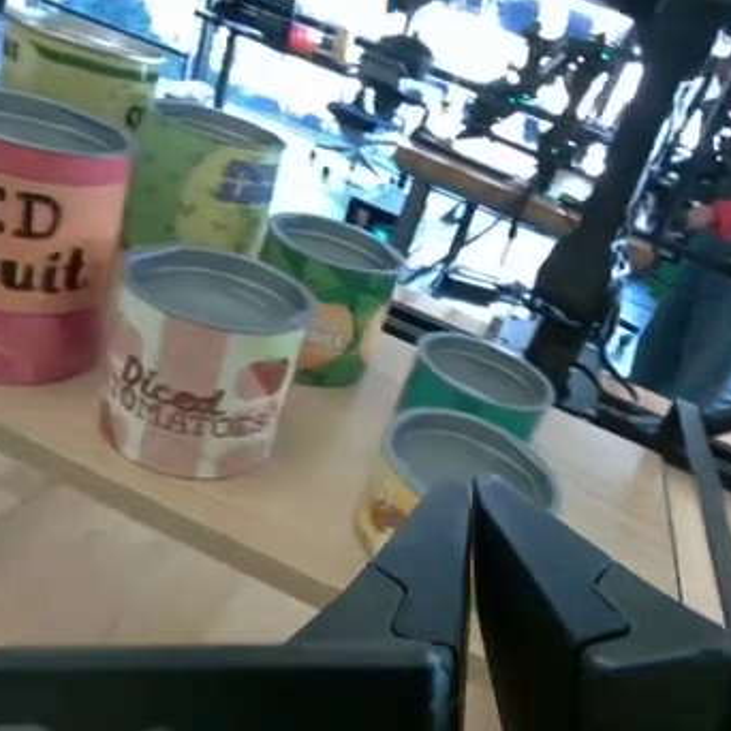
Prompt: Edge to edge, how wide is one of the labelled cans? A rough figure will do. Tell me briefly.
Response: Roughly 6 centimeters.

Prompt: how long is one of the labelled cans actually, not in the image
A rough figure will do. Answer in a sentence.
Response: It measures roughly 8 centimeters.

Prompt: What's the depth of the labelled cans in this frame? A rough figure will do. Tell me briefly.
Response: 21 centimeters, roughly.

